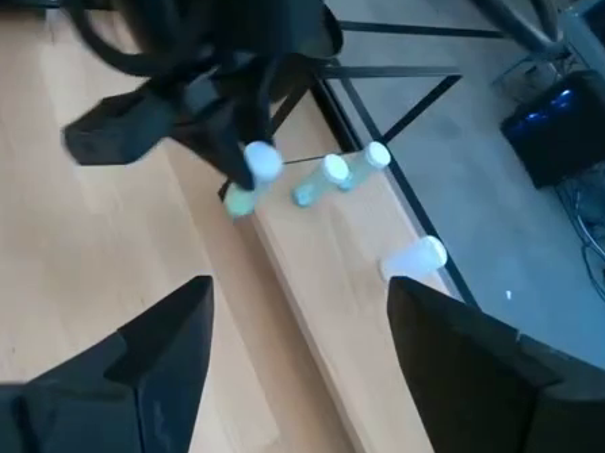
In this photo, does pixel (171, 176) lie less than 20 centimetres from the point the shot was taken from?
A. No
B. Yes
A
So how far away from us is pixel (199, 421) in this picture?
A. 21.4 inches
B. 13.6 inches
B
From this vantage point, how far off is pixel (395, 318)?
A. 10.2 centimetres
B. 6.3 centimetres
A
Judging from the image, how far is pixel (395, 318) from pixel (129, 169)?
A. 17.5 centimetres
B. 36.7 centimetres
B
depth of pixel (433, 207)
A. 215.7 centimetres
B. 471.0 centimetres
A
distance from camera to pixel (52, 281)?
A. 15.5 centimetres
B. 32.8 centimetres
B
